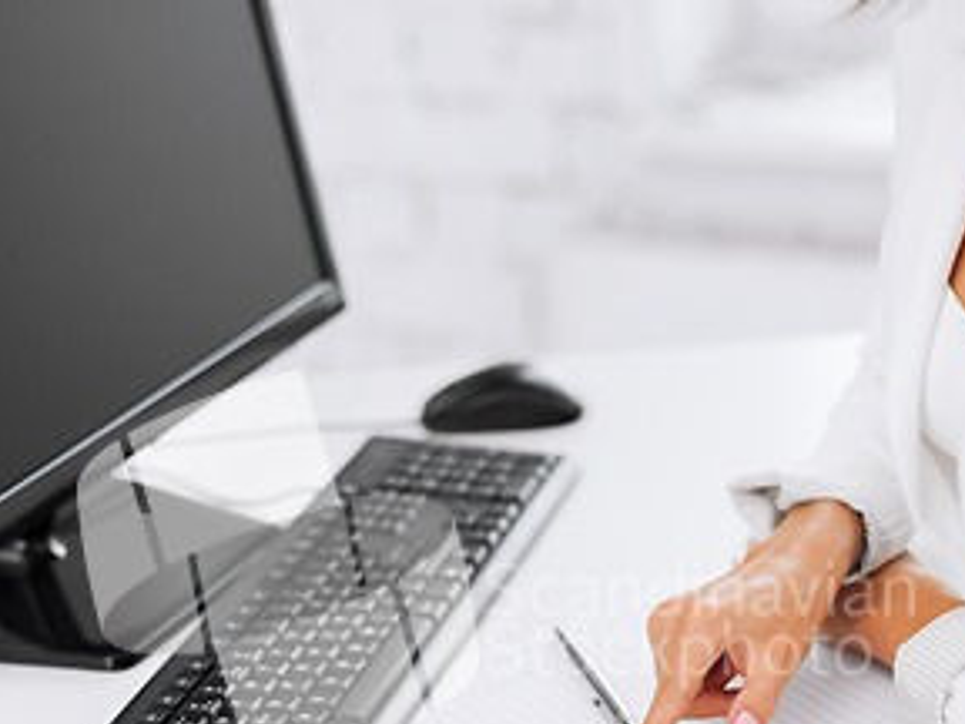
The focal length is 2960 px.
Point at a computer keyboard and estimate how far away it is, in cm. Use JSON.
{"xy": [333, 631], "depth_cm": 146.2}
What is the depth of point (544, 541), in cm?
159.4
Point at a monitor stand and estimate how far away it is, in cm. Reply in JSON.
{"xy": [65, 591], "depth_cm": 151.8}
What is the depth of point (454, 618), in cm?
149.1
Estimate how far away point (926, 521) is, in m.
1.492
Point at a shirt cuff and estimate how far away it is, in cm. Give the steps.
Pixel: (846, 491)
Opposite edges: (732, 487), (913, 524)
Apparent size = √((913 - 732)² + (524 - 487)²) = 185 px
Real size ≈ 9.2 cm
Distance from the camera = focal length · real size / apparent size = 2960 · 9.2 / 185 = 147.2 cm
